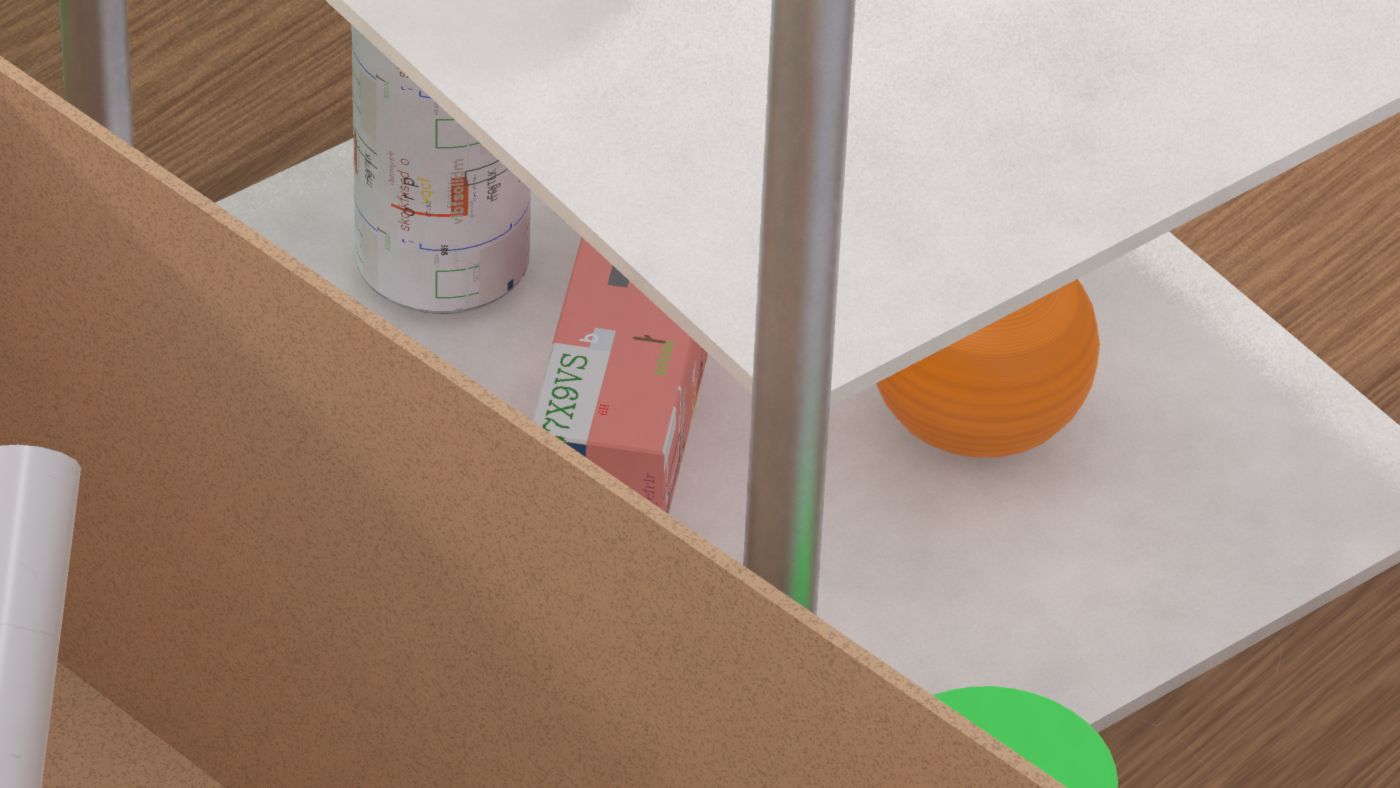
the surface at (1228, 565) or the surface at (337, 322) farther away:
surface at (1228, 565)
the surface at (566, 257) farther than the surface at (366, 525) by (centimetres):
28
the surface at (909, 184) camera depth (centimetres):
154
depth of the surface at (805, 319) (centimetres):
144
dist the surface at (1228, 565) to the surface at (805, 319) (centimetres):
30
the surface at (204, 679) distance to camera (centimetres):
161
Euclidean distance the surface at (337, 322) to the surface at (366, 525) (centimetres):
7
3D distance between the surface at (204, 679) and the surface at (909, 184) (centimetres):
24
